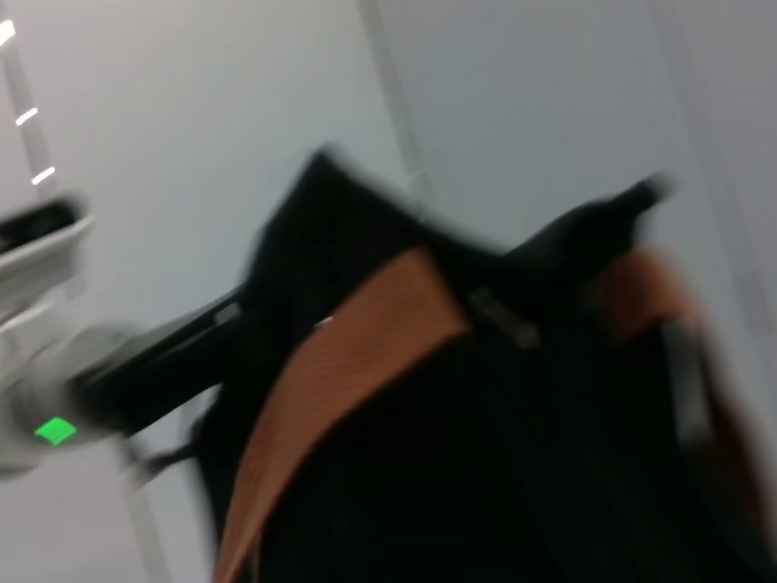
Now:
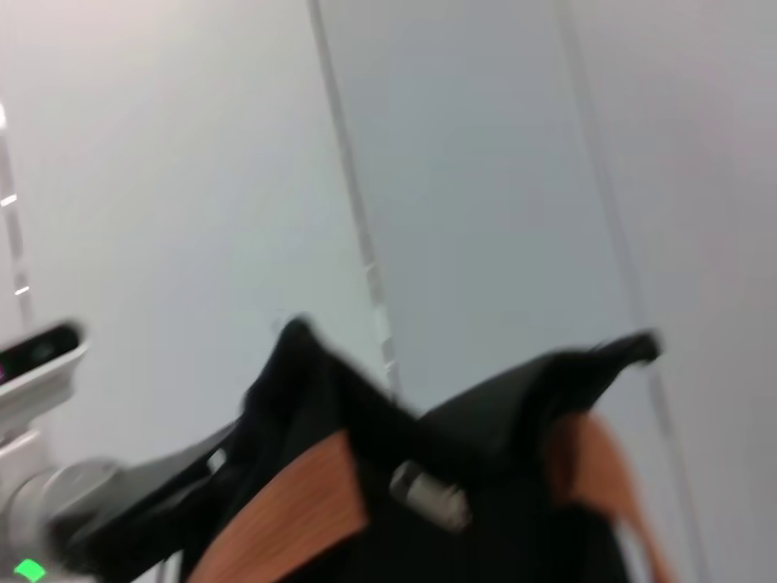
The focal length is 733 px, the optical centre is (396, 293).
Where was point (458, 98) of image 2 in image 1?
out of view
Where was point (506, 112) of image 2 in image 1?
out of view
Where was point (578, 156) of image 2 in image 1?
[651, 28]
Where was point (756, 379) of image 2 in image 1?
out of view
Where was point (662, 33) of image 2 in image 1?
out of view
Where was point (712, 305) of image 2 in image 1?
out of view
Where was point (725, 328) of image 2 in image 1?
out of view
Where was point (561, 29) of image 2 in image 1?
out of view
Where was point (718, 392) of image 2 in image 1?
out of view
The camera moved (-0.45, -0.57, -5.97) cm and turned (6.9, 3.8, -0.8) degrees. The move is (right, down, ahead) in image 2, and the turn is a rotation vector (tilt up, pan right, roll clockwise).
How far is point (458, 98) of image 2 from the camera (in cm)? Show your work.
Same point in image 1: out of view, so can't triangulate
Depth by eye ≈ 70.5 cm
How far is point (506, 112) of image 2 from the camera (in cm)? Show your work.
Same point in image 1: out of view, so can't triangulate
Depth by eye ≈ 66.7 cm
